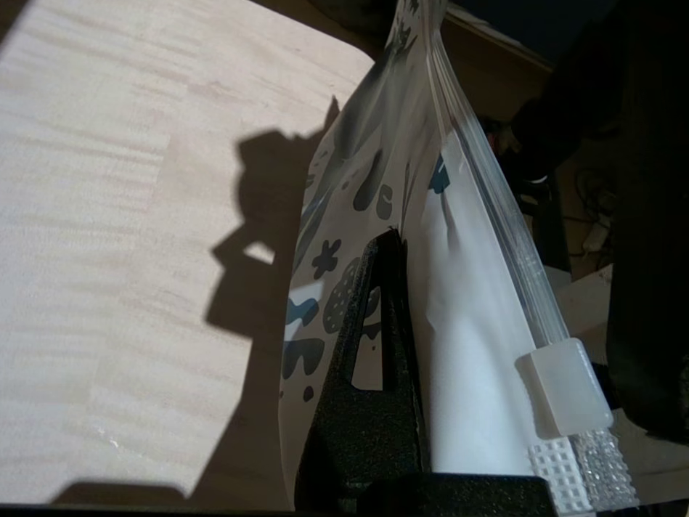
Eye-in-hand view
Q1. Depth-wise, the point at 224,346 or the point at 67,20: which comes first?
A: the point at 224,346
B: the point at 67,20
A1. A: the point at 224,346

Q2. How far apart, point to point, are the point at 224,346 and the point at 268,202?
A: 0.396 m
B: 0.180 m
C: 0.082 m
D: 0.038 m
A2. C: 0.082 m

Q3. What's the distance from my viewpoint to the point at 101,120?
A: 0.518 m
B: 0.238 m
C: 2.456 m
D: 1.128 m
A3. B: 0.238 m

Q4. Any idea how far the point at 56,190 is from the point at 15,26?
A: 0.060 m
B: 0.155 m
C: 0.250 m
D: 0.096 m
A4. D: 0.096 m

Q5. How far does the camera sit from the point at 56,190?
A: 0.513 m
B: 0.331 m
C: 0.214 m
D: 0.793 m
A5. C: 0.214 m

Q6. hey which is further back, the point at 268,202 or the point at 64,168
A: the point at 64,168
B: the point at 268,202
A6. B: the point at 268,202

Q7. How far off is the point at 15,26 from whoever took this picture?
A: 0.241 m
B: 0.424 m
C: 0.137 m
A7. A: 0.241 m

